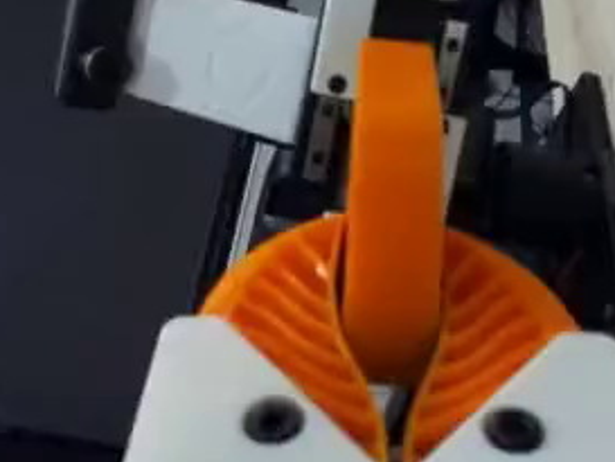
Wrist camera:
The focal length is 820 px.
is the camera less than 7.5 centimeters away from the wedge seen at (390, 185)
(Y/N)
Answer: N
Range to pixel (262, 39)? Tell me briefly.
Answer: 35.7 centimeters.
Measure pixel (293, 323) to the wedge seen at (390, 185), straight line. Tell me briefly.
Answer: roughly 2.9 centimeters
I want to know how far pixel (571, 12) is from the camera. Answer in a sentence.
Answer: Its depth is about 58.7 centimeters.
